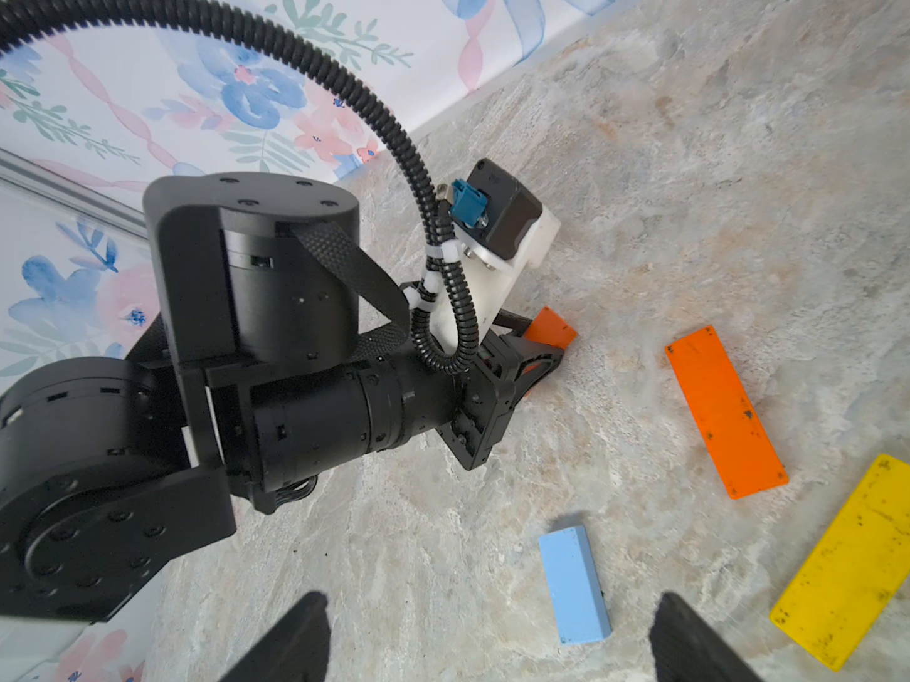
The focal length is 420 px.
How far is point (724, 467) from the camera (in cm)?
23.2
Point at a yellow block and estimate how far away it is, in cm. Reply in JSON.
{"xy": [899, 508], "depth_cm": 18.9}
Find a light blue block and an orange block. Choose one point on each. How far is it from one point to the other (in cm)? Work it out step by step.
Light blue block: at (573, 583), depth: about 26.1 cm
Orange block: at (749, 466), depth: about 22.5 cm
Gap in the image plane: about 11.5 cm
Depth gap = 26.1 - 22.5 = 3.6 cm
Distance = sqrt(gap in the image plane^2 + depth gap^2) = sqrt(11.5^2 + 3.6^2) = 12.1 cm
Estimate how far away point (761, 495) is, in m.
0.231
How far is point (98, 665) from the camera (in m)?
0.592
